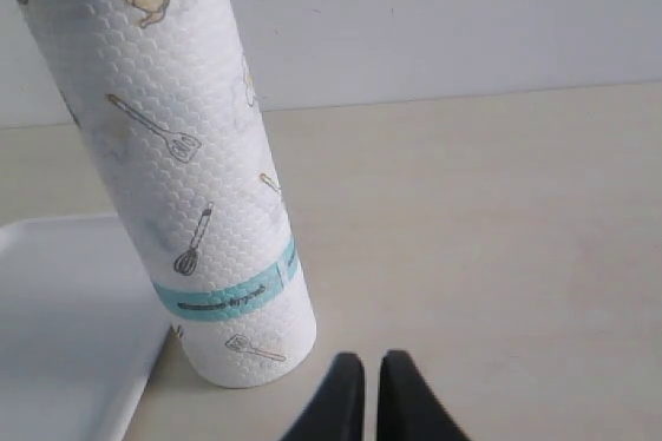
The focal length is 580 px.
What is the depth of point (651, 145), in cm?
53.0
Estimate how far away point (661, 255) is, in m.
0.41
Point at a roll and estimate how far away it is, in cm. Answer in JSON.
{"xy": [148, 65], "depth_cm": 22.8}
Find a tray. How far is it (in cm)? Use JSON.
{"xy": [85, 324], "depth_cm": 40.2}
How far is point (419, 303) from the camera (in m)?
0.39
